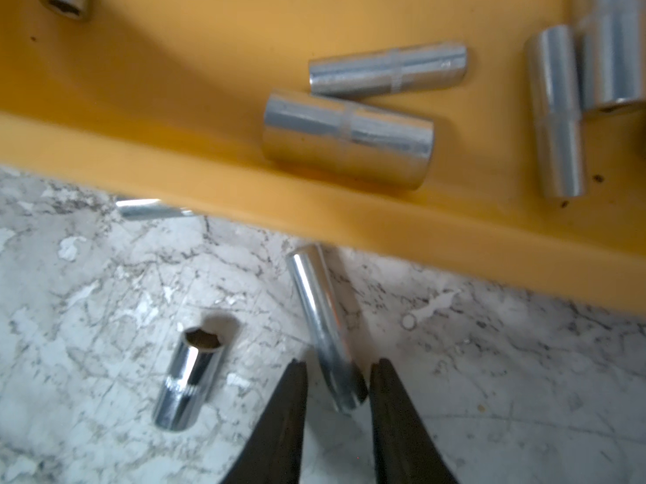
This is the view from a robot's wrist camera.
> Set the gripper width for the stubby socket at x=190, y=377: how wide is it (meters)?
0.014m
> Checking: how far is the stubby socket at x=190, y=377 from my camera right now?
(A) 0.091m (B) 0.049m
A
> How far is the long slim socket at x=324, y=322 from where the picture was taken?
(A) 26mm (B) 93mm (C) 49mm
B
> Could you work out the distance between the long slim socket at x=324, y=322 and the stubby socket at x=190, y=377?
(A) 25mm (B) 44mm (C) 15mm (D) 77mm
B
